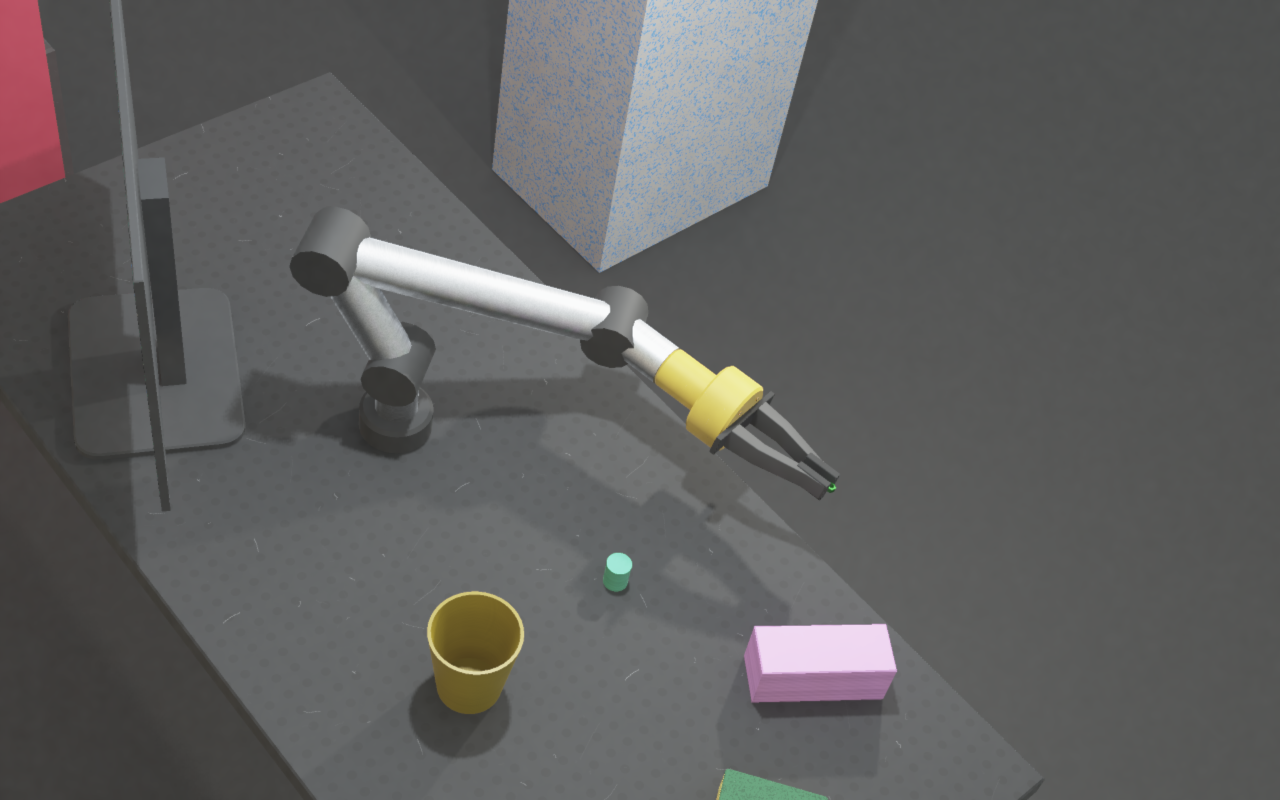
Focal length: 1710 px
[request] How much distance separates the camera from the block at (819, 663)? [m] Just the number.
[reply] 1.63
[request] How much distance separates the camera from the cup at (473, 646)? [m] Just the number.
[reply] 1.62
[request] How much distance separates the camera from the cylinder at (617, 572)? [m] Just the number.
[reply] 1.69
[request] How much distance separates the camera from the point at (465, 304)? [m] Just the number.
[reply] 1.69
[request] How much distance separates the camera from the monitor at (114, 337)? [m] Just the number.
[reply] 1.82
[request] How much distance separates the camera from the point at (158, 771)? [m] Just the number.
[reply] 2.19
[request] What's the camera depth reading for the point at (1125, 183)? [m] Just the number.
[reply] 3.21
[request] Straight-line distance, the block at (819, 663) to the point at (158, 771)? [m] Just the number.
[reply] 1.00
